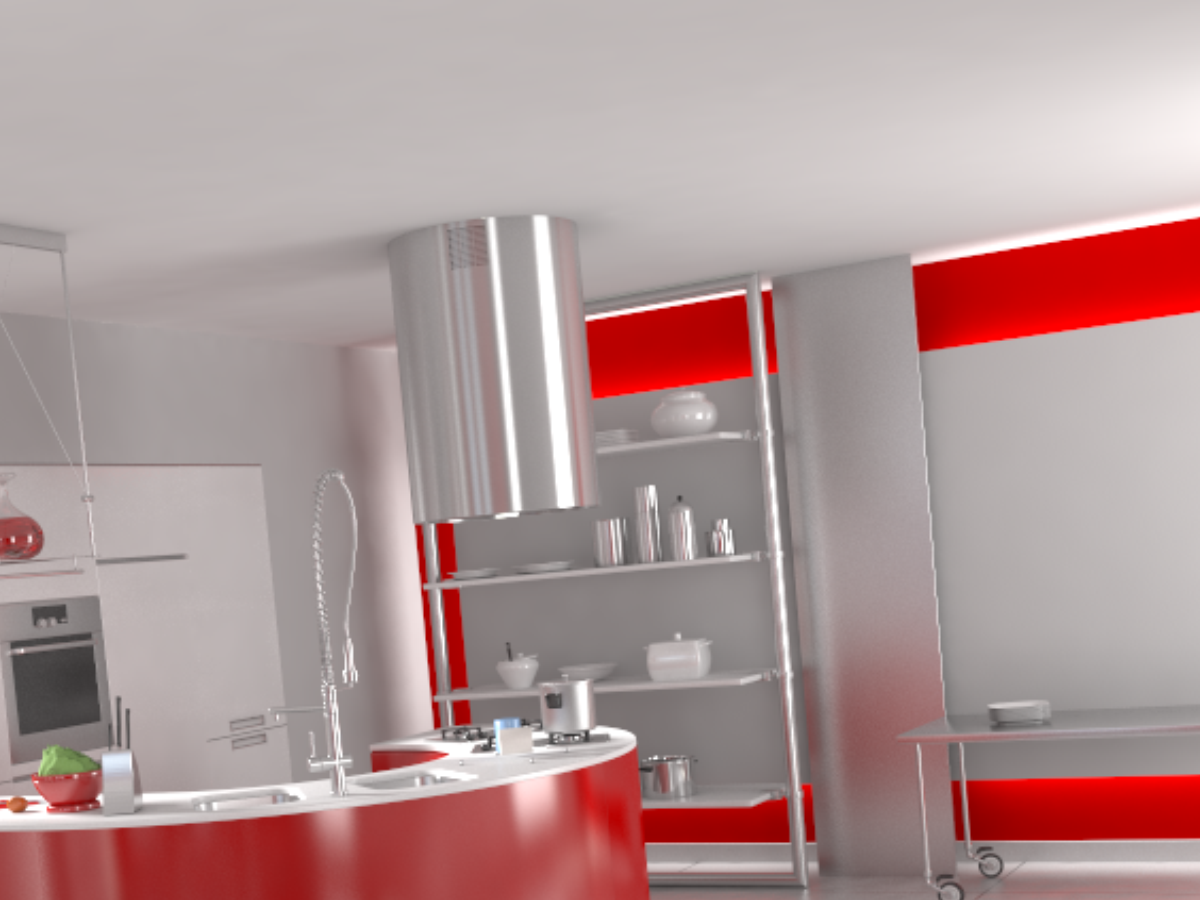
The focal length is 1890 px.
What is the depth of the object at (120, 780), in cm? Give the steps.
Edge pixels: (120, 747), (120, 814)
Physical size ≈ 19.3 cm
Size in pixels = 814 − 747 = 67 px
Distance from the camera = focal length × physical size / size in pixels = 1890 × 19.3 / 67 = 544.4 cm
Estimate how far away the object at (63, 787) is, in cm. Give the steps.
Edge pixels: (34, 790), (102, 784)
Physical size ≈ 20.0 cm
Size in pixels = √((102 − 34)² + (790 − 784)²) = 68 px
Distance from the camera = focal length × physical size / size in pixels = 1890 × 20.0 / 68 = 555.9 cm
